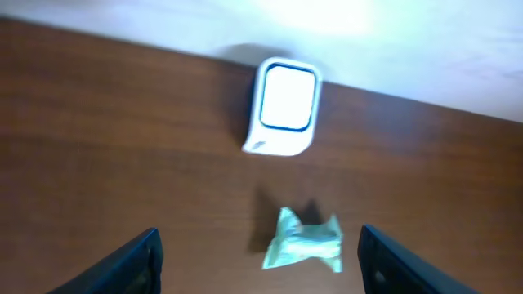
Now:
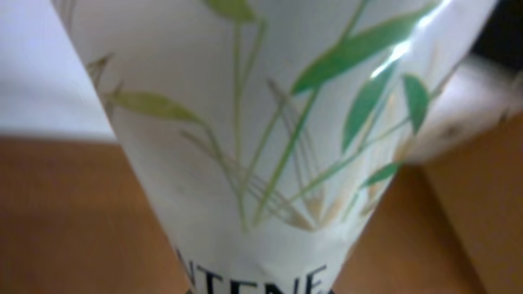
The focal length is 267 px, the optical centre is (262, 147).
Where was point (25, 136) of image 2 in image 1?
out of view
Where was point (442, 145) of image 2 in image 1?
out of view
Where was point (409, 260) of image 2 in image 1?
[507, 280]
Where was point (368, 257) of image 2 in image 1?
[446, 265]
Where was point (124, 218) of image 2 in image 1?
[93, 154]
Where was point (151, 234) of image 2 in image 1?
[130, 184]
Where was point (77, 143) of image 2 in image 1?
[34, 26]
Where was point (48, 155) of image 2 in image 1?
out of view
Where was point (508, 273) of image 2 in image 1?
out of view
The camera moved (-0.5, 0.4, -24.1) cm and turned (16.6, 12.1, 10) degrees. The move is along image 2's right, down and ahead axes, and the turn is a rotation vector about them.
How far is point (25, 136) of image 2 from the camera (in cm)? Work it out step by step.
Match in image 1: out of view, so can't triangulate
Depth ≈ 50.4 cm
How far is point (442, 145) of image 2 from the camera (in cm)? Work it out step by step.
Match in image 1: out of view, so can't triangulate
Depth ≈ 91.7 cm
